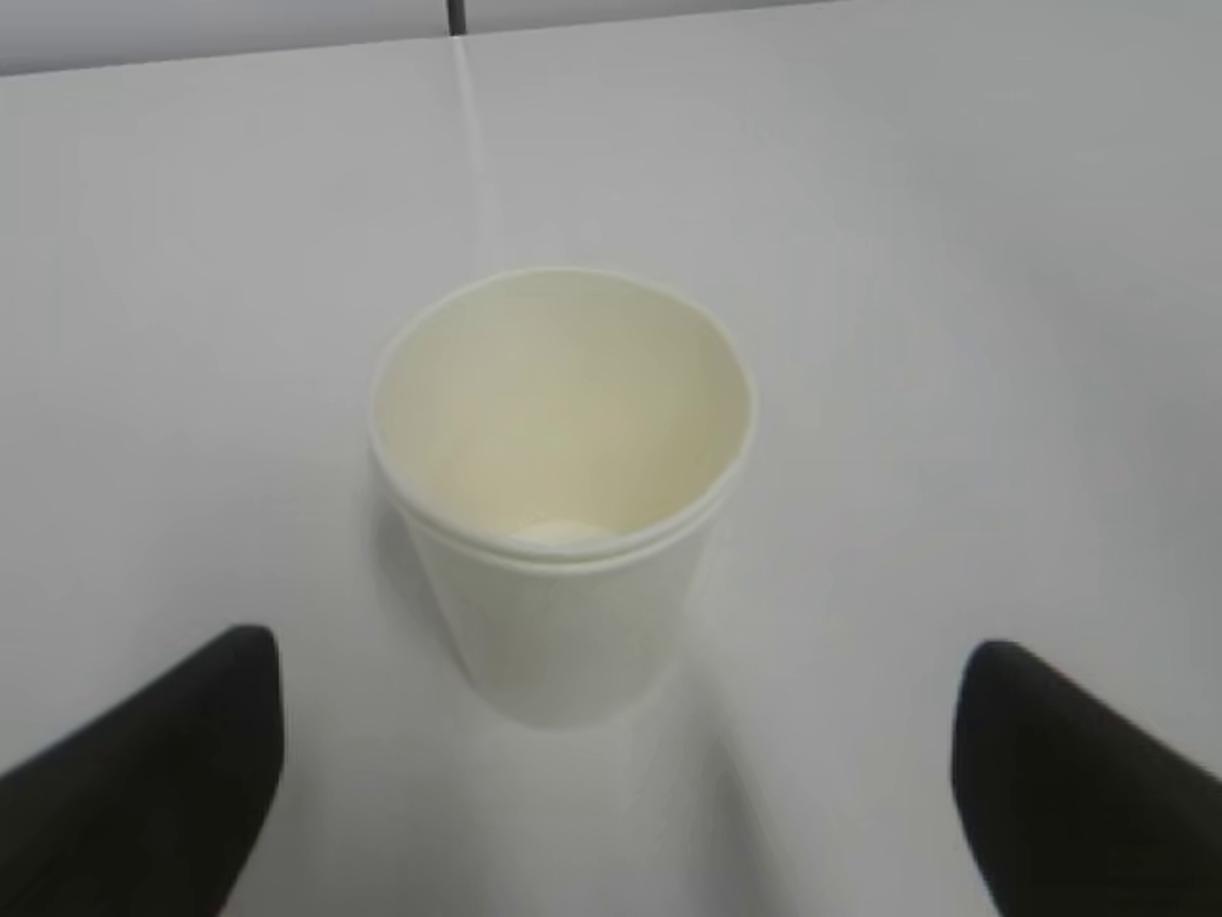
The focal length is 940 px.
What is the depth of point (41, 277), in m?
0.309
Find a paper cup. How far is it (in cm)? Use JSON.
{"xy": [562, 415], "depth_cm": 21.3}
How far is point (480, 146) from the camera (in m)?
0.373
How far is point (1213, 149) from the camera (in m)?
0.380
